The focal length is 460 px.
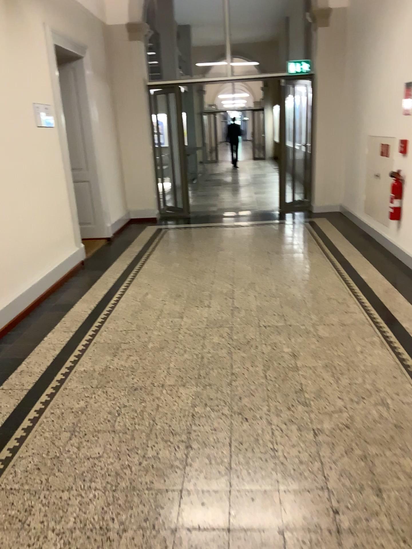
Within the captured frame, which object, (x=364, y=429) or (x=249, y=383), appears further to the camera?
(x=249, y=383)

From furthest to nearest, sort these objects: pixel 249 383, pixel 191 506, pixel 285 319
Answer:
1. pixel 285 319
2. pixel 249 383
3. pixel 191 506

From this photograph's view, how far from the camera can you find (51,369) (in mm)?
2963

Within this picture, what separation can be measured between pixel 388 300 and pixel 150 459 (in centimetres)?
246

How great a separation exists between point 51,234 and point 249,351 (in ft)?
8.32

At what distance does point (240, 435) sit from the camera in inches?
88.0

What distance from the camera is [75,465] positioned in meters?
2.09

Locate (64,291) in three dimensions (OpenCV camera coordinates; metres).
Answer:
(-1.38, 0.18, 4.45)

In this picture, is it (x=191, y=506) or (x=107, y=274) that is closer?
(x=191, y=506)

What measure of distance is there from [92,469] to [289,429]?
0.95 m

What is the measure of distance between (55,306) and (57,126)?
1990mm

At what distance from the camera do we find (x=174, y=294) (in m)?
4.20

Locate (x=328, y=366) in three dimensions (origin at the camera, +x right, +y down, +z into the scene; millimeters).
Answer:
(743, 574, 2809)

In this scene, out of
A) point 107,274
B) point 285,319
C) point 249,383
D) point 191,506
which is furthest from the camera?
point 107,274

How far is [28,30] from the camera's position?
4.23 m

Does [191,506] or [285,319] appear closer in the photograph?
[191,506]

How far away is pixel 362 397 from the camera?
2.48m

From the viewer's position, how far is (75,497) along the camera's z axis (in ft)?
6.26

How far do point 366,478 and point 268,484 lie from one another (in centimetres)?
42

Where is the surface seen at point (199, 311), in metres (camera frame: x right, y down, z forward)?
(-0.06, 0.31, 3.78)

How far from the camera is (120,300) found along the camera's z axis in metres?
4.13

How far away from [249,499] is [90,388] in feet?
4.09

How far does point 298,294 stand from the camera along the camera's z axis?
4.01 metres
